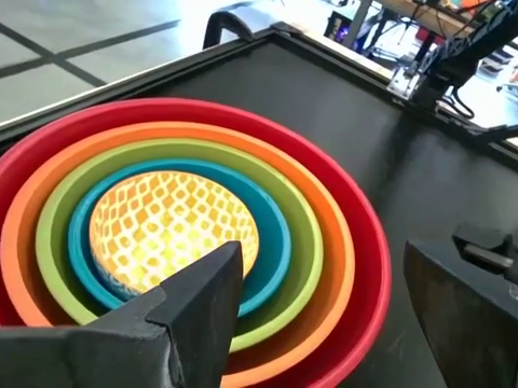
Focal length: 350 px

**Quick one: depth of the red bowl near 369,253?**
26.2 cm

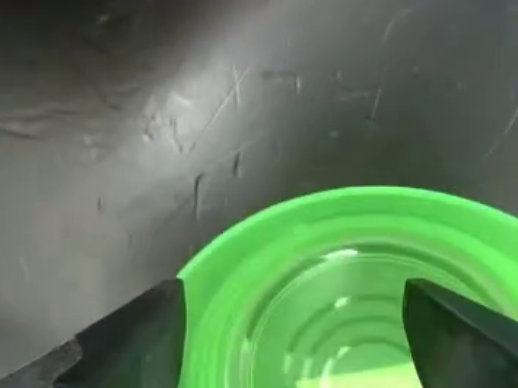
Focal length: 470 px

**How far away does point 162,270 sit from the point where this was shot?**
15.4 cm

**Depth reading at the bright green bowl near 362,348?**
14.1 cm

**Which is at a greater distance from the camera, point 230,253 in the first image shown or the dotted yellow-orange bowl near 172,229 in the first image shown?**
the dotted yellow-orange bowl near 172,229 in the first image shown

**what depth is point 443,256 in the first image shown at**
8.9 cm

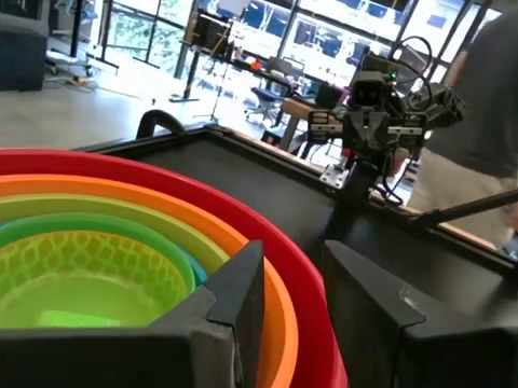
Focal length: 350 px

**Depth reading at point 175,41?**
485.7 cm

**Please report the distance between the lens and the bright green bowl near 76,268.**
22.6 cm

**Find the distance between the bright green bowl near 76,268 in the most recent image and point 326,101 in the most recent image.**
237.9 cm

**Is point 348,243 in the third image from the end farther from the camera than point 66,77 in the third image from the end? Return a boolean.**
false

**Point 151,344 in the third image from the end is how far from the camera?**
5.4 cm

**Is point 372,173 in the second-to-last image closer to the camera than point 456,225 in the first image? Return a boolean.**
true

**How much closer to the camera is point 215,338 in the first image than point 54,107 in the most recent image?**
303.4 cm

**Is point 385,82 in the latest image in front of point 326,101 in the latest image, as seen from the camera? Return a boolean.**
true

